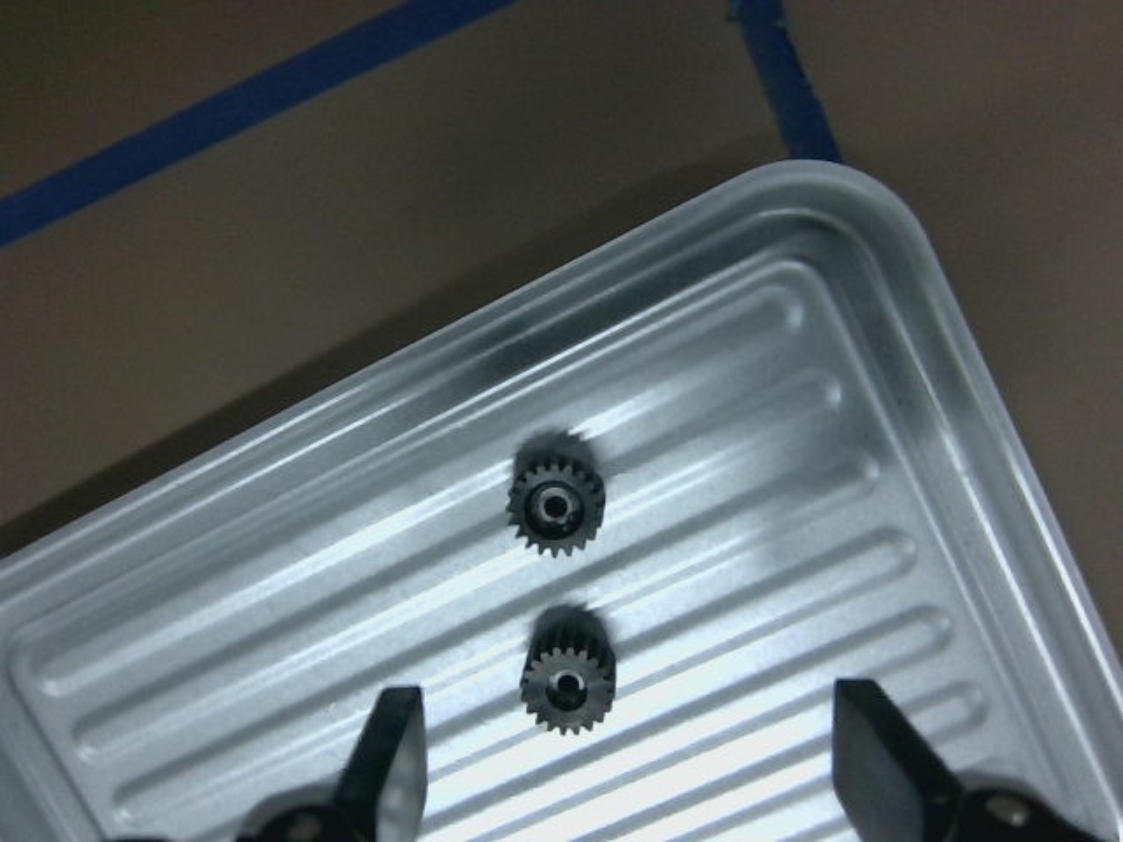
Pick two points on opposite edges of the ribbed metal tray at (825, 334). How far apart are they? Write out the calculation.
Physical size ≈ 20.5 cm
Edges: (113, 501), (1048, 501)
Size in the image = 1048 - 113 = 935 px
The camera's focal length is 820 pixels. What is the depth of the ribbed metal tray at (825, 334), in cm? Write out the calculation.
Depth = focal length · physical size / size in the image = 820 · 20.5 / 935 = 18.0 cm
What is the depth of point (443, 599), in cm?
19.4
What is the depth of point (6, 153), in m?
0.19
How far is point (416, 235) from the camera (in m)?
0.18
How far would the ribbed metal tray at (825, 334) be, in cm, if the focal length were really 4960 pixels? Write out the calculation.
Depth = focal length · physical size / size in the image = 4960 · 20.5 / 935 = 108.7 cm
